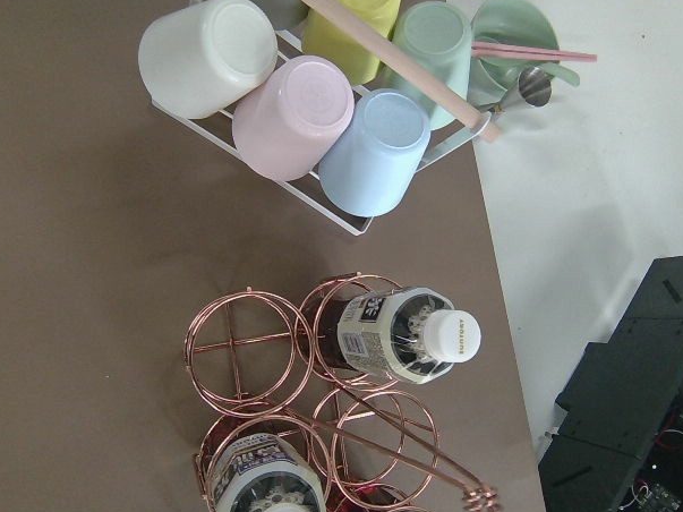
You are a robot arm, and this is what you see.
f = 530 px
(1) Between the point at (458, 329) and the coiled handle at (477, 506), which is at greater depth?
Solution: The point at (458, 329) is more distant.
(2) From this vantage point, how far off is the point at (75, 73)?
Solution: 45.1 centimeters.
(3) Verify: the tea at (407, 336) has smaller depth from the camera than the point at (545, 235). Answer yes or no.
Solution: yes
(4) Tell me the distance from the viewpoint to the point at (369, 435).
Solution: 50.0 centimeters, roughly.
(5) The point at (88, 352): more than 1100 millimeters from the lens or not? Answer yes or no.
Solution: no
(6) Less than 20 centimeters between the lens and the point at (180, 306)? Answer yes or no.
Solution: no
